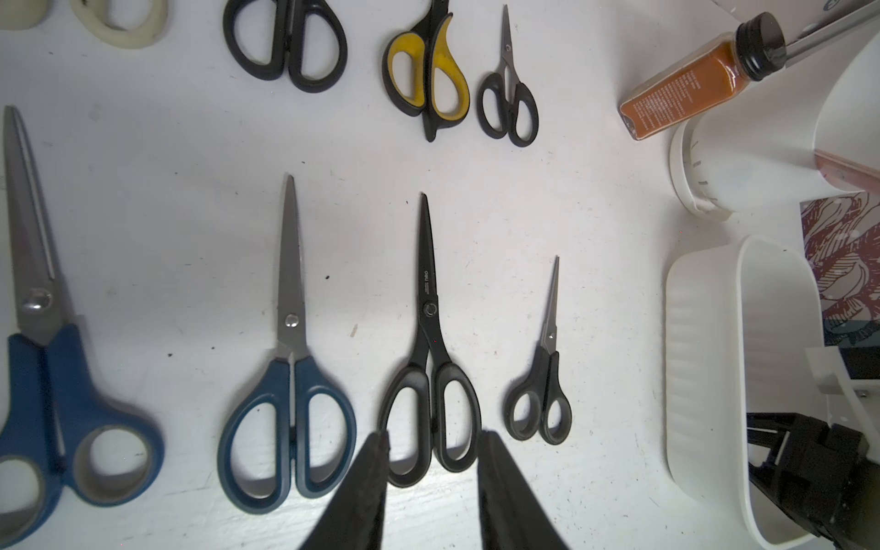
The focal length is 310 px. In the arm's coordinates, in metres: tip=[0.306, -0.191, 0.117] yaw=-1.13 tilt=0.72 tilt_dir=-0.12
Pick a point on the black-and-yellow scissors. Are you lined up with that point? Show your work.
Black-and-yellow scissors: at (420, 42)
Spot straight below the gripper: (362, 376)
Offset right in the image ≈ 0.031 m
Offset up in the image ≈ 0.214 m
Image right, in the arm's axes = (cos(yaw), sin(yaw)) = (cos(-1.13), sin(-1.13)) = (0.427, -0.904)
Image up, in the arm's axes = (-sin(yaw), cos(yaw)) = (0.904, 0.427)
Move = offset right × image right + offset up × image up = 0.031 × (0.427, -0.904) + 0.214 × (0.904, 0.427) = (0.207, 0.063) m
New position = tip + move = (0.306, -0.191) + (0.207, 0.063) = (0.513, -0.128) m
Length of the move = √(0.207² + 0.063²) = 0.216 m
Lined up (within 0.02 m)? 0.216 ≥ 0.02, so no
